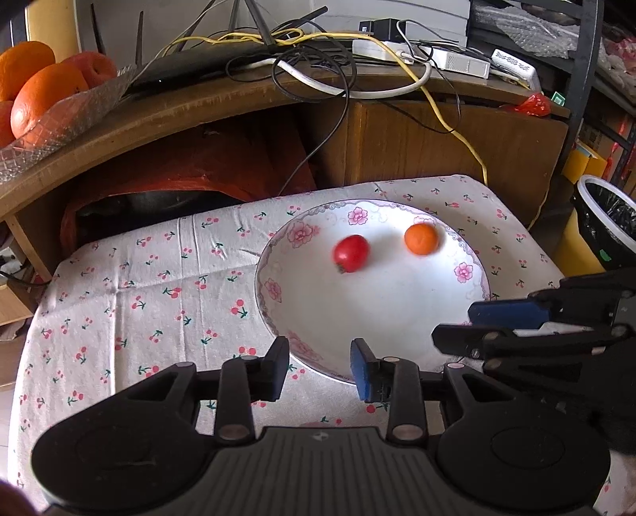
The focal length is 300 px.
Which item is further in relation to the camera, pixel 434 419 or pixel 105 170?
pixel 105 170

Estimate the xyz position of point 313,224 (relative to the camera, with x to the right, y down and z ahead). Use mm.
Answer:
(-6, -46, 269)

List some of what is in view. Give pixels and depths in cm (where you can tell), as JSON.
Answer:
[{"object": "cut-glass dish", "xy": [71, 111]}, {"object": "small red tomato-like fruit", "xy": [351, 253], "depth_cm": 24.5}, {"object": "curved wooden desk", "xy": [239, 99], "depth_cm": 21.7}, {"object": "small orange citrus fruit", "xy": [422, 239], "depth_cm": 24.9}]

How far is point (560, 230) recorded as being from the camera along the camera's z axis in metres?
0.576

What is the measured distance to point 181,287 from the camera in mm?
246

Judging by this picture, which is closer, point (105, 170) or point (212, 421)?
point (212, 421)

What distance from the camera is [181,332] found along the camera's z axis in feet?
0.720

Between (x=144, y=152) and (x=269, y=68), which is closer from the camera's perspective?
(x=269, y=68)

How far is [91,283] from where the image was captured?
0.802 feet

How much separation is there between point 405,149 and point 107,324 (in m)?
0.369

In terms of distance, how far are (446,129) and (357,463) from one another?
36.6cm

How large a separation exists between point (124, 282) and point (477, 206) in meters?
0.402

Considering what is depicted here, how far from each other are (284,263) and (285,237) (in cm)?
2.4

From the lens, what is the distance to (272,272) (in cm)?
23.2

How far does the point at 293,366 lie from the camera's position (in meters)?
0.206

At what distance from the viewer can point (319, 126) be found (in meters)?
0.410

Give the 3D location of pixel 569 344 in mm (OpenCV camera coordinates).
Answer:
(94, 26, 79)

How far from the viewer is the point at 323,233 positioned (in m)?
0.273
